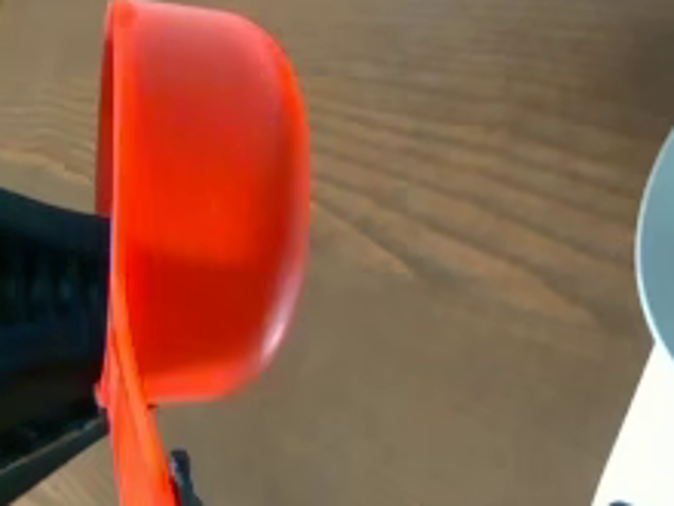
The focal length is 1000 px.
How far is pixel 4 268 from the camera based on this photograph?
0.17 meters

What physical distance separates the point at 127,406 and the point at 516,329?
29.3 cm

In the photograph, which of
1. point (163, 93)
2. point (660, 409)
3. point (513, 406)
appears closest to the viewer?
point (163, 93)

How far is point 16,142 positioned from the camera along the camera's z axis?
0.74m

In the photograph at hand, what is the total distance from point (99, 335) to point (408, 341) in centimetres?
27.1

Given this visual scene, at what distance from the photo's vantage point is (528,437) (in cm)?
36.9

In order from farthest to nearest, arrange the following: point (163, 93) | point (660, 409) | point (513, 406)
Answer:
point (513, 406) → point (660, 409) → point (163, 93)

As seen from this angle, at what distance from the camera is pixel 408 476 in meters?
0.40

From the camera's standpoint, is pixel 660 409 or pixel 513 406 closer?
pixel 660 409

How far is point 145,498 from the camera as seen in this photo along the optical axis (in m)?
0.10

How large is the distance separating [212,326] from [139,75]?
0.03 metres

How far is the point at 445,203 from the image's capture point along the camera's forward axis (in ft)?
1.42

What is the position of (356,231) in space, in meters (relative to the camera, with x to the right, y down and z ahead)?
(0.007, -0.010, 0.463)

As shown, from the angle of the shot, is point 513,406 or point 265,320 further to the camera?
point 513,406

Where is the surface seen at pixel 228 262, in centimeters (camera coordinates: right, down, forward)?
(-1.4, 0.1, 12.6)

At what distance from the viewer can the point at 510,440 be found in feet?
1.23

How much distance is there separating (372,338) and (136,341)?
31.1 centimetres

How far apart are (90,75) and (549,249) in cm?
42.0

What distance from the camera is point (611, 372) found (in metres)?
0.36

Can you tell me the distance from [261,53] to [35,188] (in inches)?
23.77

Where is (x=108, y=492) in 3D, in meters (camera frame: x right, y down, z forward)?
(-0.124, 0.129, 0.522)

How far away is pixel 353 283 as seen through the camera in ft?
1.49
